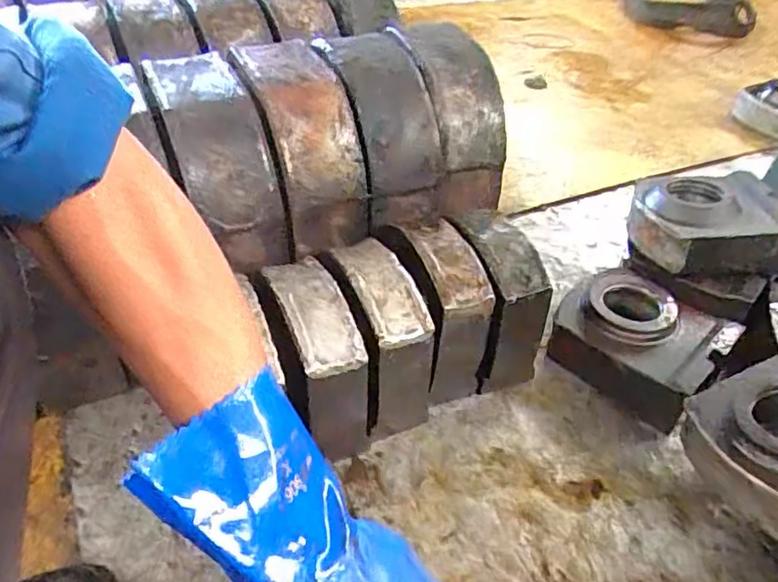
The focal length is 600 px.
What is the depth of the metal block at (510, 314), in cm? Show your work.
Opposite edges: (489, 210), (518, 384)
True span ~ 20.7 cm
Span in pixels = sqrt((518 - 489)**2 + (384 - 210)**2) = 176 px
Distance from the camera = focal length * true span / span in pixels = 600 * 20.7 / 176 = 70.6 cm
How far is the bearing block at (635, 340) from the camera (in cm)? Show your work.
Opposite edges: (560, 302), (704, 383)
True span ~ 19.8 cm
Span in pixels = sqrt((704 - 560)**2 + (383 - 302)**2) = 165 px
Distance from the camera = focal length * true span / span in pixels = 600 * 19.8 / 165 = 72.0 cm
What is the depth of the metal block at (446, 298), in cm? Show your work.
Opposite edges: (420, 225), (474, 393)
True span ~ 20.2 cm
Span in pixels = sqrt((474 - 420)**2 + (393 - 225)**2) = 176 px
Distance from the camera = focal length * true span / span in pixels = 600 * 20.2 / 176 = 68.9 cm
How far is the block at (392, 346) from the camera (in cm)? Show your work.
Opposite edges: (363, 240), (415, 427)
True span ~ 20.9 cm
Span in pixels = sqrt((415 - 363)**2 + (427 - 240)**2) = 194 px
Distance from the camera = focal length * true span / span in pixels = 600 * 20.9 / 194 = 64.6 cm
